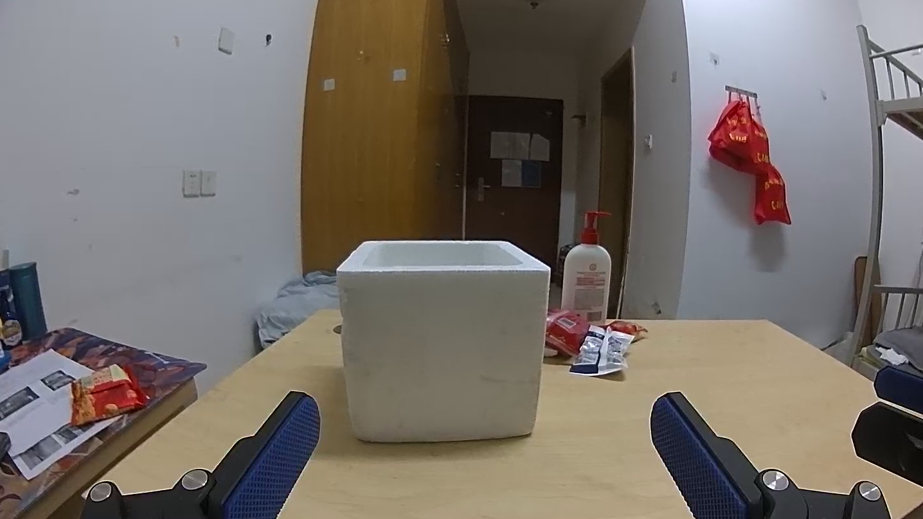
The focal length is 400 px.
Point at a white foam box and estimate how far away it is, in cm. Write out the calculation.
Location: (443, 324)
Edge pixels: (342, 341), (544, 341)
Size in pixels = 544 - 342 = 202 px
Physical size ≈ 17.0 cm
Distance = focal length × physical size / size in pixels = 400 × 17.0 / 202 = 33.7 cm
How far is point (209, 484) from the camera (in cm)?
6.1
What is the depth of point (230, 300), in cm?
126.8
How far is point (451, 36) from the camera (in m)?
2.52
